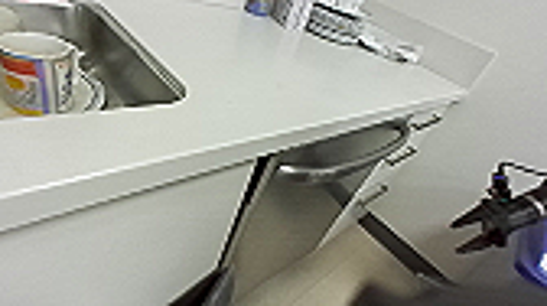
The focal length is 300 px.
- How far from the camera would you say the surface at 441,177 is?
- about 1348mm
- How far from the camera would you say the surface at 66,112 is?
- about 519mm
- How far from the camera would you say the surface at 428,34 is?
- about 1270mm
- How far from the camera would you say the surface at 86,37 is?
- about 684mm
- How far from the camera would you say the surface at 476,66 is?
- about 1178mm
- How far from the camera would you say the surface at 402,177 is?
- about 1469mm
